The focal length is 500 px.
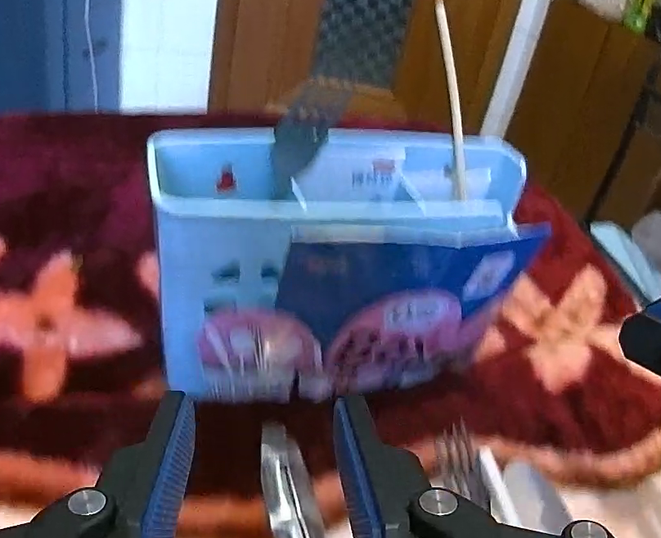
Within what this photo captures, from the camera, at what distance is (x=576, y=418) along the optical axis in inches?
10.73

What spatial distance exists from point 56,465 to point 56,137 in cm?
31.2

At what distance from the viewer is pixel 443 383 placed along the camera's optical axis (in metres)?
0.274

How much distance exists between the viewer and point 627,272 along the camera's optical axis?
546mm

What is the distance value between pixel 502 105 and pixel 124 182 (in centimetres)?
140.3

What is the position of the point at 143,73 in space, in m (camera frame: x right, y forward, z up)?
(-0.569, 1.416, 0.616)

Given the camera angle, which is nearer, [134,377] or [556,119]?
[134,377]

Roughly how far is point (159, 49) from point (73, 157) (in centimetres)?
119.9

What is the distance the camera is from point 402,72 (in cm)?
143.0

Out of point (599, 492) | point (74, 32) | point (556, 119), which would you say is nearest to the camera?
point (599, 492)

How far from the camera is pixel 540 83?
1.217 metres

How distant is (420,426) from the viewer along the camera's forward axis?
24.7cm

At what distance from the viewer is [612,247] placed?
1.894 ft

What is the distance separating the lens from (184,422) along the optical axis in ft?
0.339

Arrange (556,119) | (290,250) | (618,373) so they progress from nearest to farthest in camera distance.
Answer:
(290,250)
(618,373)
(556,119)

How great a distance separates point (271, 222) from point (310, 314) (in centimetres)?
4.4

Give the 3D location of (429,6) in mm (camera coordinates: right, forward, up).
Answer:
(303, 1303, 749)

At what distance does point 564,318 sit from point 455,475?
0.654ft

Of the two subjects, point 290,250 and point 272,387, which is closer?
point 290,250

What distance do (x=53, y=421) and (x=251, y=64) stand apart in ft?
4.514

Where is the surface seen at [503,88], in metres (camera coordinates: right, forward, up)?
(0.553, 1.450, 0.557)

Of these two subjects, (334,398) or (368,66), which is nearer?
(334,398)

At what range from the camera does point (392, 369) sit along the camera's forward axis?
24.8 centimetres
